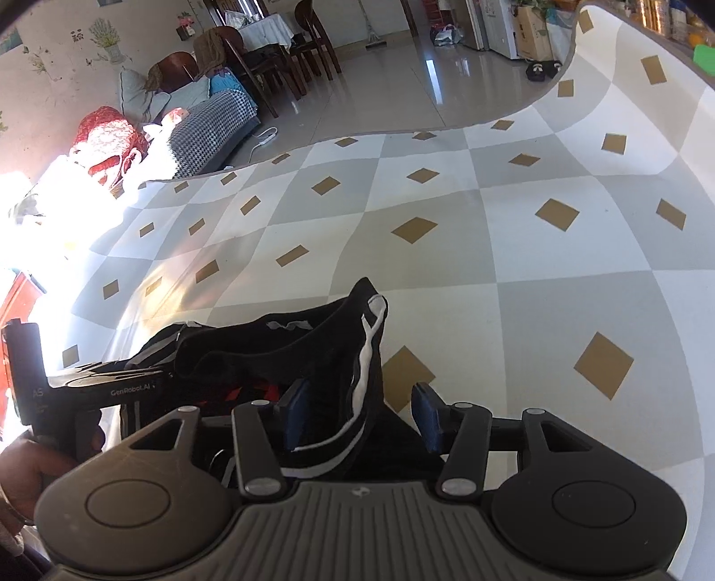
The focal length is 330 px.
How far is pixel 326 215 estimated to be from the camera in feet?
1.656

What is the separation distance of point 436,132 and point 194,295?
578 mm

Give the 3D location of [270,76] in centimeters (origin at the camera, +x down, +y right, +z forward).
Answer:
(-167.9, -64.1, 189.4)

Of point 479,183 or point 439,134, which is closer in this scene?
point 479,183

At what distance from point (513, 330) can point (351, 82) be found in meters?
2.562

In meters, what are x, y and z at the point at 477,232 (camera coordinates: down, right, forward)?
(-0.086, 0.129, 0.343)

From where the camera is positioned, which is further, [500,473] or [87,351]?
[87,351]

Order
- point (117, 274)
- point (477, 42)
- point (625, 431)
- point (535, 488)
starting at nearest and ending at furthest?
1. point (535, 488)
2. point (625, 431)
3. point (117, 274)
4. point (477, 42)

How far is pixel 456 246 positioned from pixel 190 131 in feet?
5.084

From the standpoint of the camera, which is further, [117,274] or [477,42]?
[477,42]

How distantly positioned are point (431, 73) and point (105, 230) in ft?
7.072

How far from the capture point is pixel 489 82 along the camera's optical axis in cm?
146.6

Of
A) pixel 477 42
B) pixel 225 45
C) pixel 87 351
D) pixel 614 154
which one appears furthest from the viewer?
pixel 477 42

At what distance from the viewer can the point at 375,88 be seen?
185.4 cm

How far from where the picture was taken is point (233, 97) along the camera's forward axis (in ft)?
5.338

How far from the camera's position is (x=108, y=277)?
0.623 metres

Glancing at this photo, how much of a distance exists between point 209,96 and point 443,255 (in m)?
2.042

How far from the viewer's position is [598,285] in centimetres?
25.4

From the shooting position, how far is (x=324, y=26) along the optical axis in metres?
3.134

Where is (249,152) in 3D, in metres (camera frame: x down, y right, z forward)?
(-0.876, -0.613, 1.625)

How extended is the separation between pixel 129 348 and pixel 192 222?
0.367m

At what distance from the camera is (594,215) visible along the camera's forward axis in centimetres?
30.1

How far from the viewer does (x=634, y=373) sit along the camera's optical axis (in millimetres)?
197
